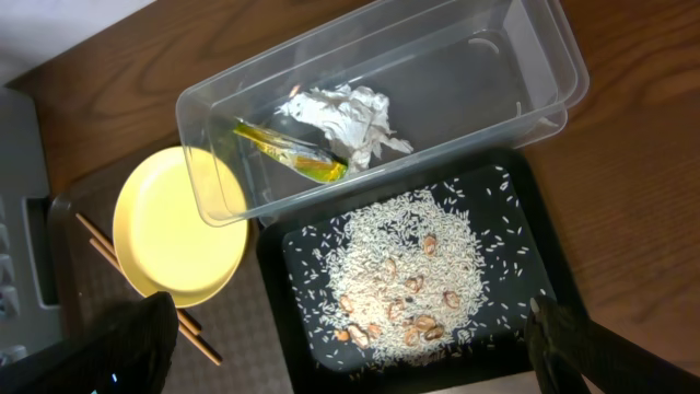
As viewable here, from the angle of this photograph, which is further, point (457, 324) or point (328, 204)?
point (328, 204)

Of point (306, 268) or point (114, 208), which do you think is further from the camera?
point (114, 208)

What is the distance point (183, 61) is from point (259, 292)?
305mm

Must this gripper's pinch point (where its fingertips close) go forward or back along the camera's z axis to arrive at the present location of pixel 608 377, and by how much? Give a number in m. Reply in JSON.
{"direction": "back", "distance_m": 0.027}

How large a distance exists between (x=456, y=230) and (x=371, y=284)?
0.334ft

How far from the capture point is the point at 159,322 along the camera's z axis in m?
0.085

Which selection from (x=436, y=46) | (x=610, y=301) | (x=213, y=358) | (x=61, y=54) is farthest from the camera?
(x=61, y=54)

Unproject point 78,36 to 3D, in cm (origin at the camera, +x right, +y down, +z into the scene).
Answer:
(-37.4, -22.1, 48.9)

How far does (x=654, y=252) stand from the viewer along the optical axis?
0.306 meters

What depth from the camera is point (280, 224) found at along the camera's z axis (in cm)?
39.1

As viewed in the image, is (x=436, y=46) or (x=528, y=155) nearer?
(x=528, y=155)

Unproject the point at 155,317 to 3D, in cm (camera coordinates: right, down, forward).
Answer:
(-4.5, 2.9, 8.4)

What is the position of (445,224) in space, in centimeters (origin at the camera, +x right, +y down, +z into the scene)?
(9.8, 2.9, 35.1)

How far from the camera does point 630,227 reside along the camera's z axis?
0.312 m

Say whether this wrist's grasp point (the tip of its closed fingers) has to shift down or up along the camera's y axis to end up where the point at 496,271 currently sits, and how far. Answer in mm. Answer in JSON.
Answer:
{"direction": "down", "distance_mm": 38}

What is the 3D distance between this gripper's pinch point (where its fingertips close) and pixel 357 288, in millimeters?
281

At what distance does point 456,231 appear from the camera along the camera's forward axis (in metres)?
0.348

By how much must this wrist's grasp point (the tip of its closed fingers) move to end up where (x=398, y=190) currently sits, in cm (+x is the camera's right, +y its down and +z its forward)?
(5.3, -4.0, 27.0)

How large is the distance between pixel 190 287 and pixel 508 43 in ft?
1.438

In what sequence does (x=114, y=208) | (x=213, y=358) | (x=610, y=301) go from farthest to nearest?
(x=114, y=208)
(x=213, y=358)
(x=610, y=301)

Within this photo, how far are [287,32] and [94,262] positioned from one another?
0.384 meters

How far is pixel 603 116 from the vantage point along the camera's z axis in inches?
12.77

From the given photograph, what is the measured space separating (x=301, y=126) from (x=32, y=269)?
0.387 m

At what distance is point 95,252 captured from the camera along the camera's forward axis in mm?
461

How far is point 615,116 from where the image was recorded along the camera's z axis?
322 mm

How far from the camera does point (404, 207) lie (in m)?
0.363

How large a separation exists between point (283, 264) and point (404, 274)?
132 mm
